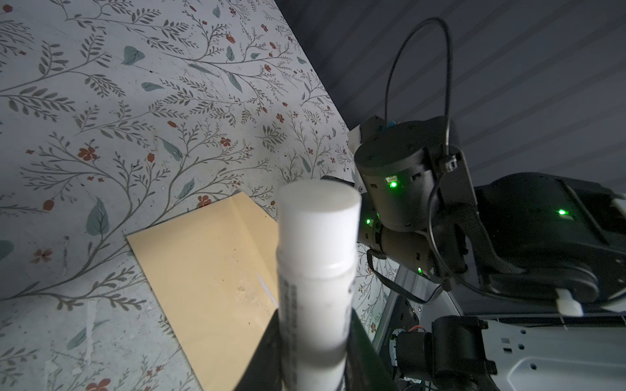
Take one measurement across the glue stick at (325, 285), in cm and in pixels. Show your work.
Real span ≈ 2.1 cm
Edge pixels: (279, 285), (353, 286)
Span in the image = √((353 − 279)² + (286 − 285)²) = 74 px
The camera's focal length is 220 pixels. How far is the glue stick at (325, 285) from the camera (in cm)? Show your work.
Distance = focal length × real span / span in the image = 220 × 2.1 / 74 = 6.2 cm
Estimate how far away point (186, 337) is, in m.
0.20
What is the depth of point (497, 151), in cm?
44.8
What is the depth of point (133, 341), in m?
0.18
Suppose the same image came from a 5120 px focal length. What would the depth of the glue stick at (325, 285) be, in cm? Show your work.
Distance = focal length × real span / span in the image = 5120 × 2.1 / 74 = 145.3 cm
